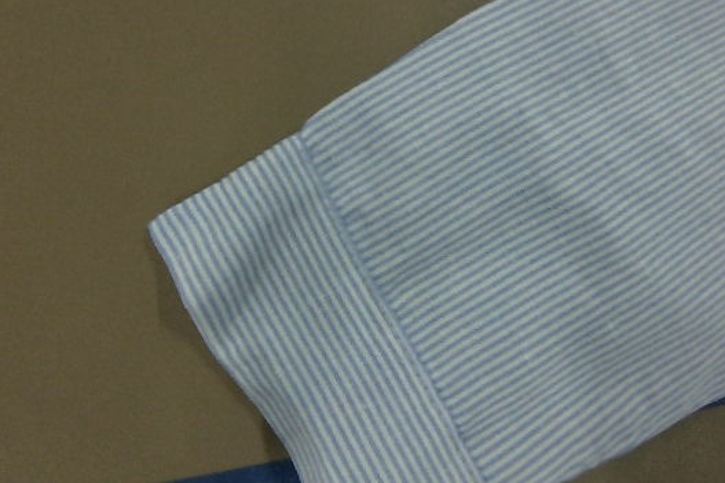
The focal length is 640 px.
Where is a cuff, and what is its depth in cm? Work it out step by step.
Pixel: (321, 354)
Endpoints: (250, 396), (392, 320)
Apparent size = √((392 − 250)² + (396 − 320)²) = 161 px
Physical size ≈ 4.0 cm
Distance from the camera = focal length × physical size ÷ apparent size = 640 × 4.0 ÷ 161 = 15.9 cm
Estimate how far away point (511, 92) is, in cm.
17.3
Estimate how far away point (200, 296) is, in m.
0.16
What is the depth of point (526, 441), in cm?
16.8
